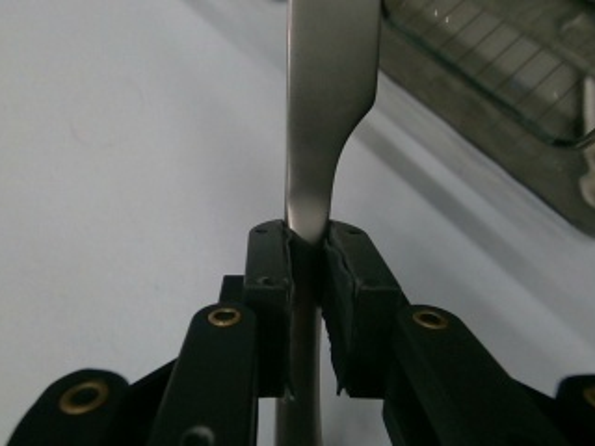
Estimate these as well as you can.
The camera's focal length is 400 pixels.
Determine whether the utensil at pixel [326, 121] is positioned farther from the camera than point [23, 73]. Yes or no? No.
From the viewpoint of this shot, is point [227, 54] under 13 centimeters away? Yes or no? No.
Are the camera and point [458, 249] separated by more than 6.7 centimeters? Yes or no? Yes.
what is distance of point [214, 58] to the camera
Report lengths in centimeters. Approximately 19.2 centimeters.
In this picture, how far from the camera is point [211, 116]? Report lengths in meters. Approximately 0.184 meters.
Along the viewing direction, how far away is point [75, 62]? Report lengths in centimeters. Approximately 20.0 centimeters.
